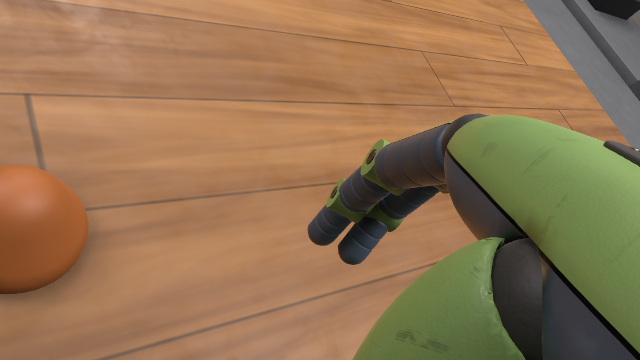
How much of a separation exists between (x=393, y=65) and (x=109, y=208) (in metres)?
0.47

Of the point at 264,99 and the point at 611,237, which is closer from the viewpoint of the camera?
the point at 611,237

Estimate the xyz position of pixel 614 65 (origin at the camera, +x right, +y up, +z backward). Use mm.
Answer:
(1177, 458, -1994)

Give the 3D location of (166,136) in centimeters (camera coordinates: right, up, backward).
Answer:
(-13.8, 3.9, -44.9)

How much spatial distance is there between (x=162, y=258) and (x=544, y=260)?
0.35 metres

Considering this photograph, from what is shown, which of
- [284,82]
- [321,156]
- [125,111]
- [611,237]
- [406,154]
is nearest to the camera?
[611,237]

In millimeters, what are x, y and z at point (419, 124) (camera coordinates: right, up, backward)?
(135, 75, -678)

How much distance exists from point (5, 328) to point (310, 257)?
0.789 feet

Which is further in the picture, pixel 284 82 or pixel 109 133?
pixel 284 82

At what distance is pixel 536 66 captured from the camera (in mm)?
1029

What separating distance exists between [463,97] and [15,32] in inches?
23.86

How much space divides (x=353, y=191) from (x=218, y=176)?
0.918ft

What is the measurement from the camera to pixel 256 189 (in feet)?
1.54

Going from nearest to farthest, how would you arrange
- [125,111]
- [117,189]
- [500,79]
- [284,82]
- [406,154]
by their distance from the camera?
[406,154], [117,189], [125,111], [284,82], [500,79]

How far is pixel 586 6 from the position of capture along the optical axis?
213.0 centimetres

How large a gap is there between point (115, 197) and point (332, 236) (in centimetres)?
24.0

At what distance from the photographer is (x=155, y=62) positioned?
489 mm

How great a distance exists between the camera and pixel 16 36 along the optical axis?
42.3 centimetres

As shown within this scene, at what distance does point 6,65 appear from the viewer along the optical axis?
15.90 inches

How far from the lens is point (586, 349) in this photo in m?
0.06

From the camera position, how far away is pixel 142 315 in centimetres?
35.4

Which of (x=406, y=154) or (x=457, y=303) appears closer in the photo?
(x=457, y=303)

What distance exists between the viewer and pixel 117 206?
0.39m
